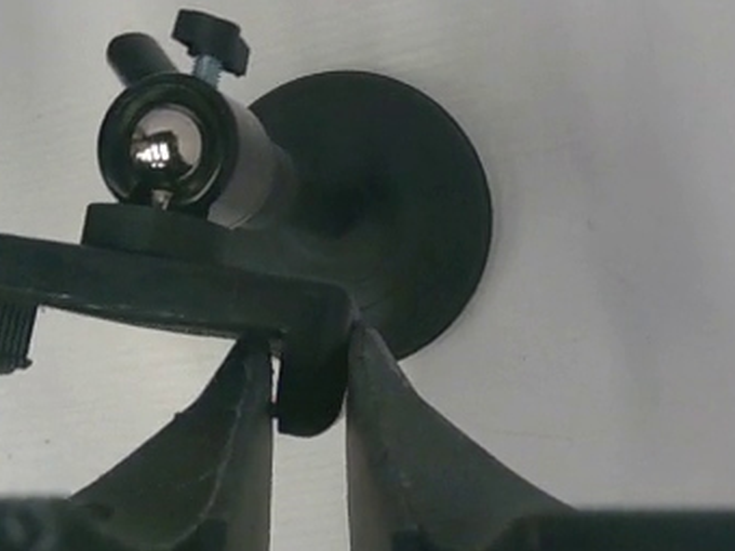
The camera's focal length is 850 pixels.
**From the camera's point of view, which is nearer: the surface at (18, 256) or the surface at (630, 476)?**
surface at (18, 256)

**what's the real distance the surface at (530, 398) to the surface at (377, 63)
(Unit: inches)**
5.4

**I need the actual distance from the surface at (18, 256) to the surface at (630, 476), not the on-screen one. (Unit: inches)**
9.4

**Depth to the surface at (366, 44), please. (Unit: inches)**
12.7

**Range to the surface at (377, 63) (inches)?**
12.7

